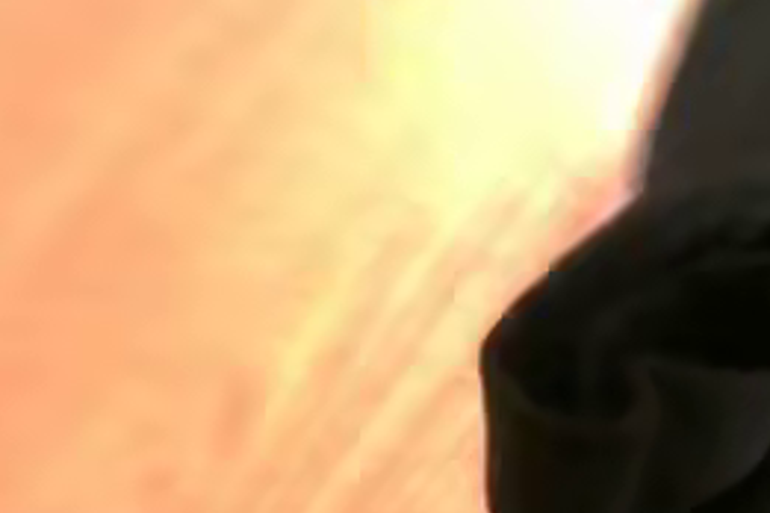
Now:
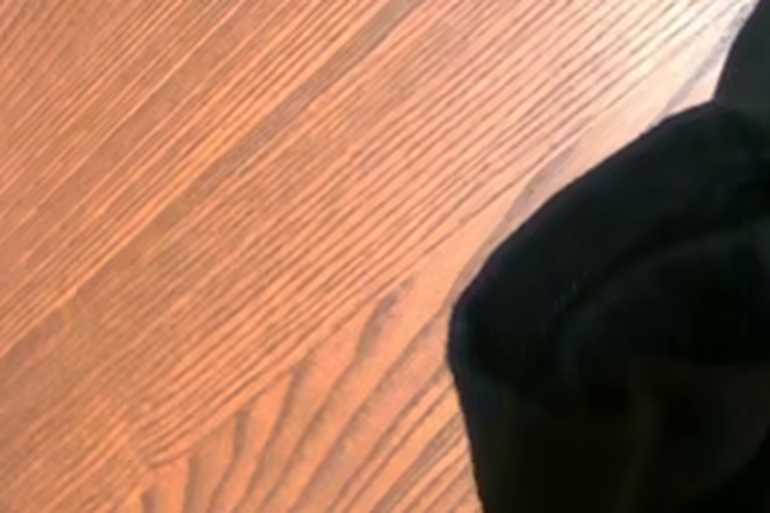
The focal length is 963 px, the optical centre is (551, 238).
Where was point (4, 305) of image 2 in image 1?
out of view
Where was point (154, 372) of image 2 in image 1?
[7, 486]
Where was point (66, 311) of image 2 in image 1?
out of view
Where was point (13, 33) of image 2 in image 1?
out of view
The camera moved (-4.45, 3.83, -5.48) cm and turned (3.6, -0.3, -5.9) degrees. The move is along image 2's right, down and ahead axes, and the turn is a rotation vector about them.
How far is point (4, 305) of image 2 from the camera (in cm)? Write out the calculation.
In image 1: out of view, so can't triangulate
Estimated depth ≈ 43.4 cm
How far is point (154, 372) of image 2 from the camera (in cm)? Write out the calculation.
In image 1: (7, 486)
Lens distortion: small
With the camera's turn undone = (7, 486) rotated by (-3.6, 0.3, 5.9) degrees = (-21, 492)
Parallax in x = -21 - 154 = -175 px
Pixels from centre = -21 - 551 = -572 px
Depth = (focal length * move right - pixels from centre * move ahead) / parallax = (963 * (-4.45) - (-572) * (-5.48)) / (-175) = (-4285.35 - 3134.56) / (-175) = -7419.91 / (-175) = 42.4 cm
